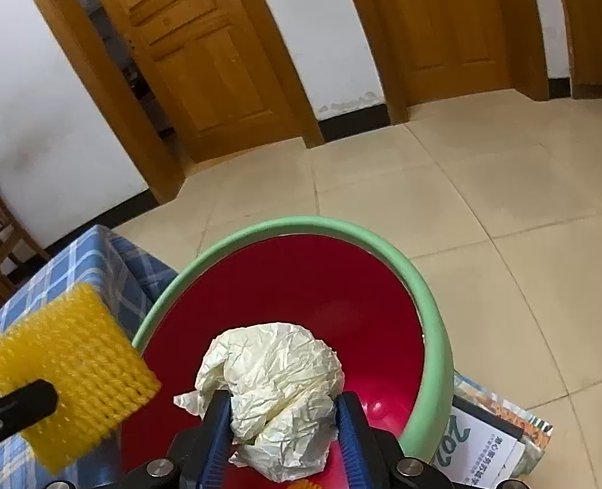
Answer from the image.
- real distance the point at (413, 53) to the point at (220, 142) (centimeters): 123.0
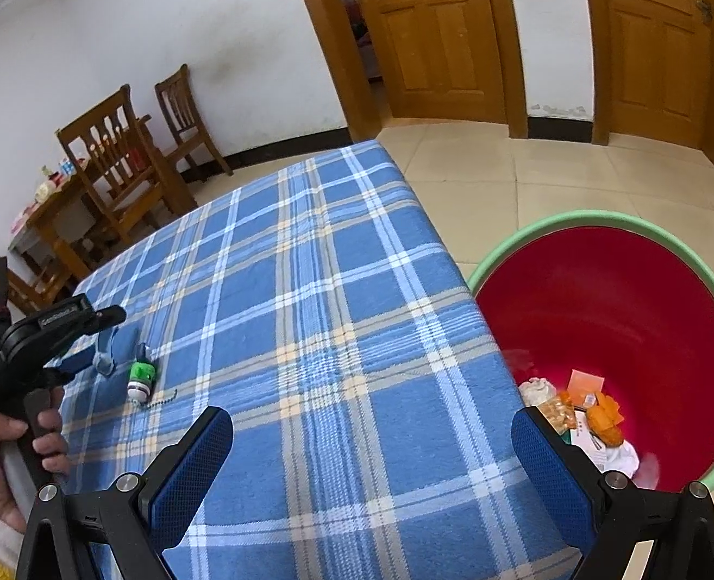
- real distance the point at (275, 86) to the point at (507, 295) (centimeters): 197.6
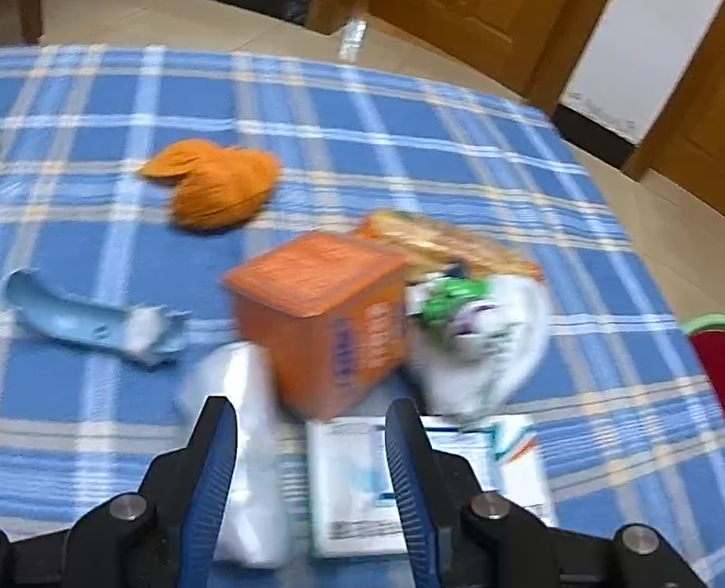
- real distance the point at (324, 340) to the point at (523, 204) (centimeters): 22.0
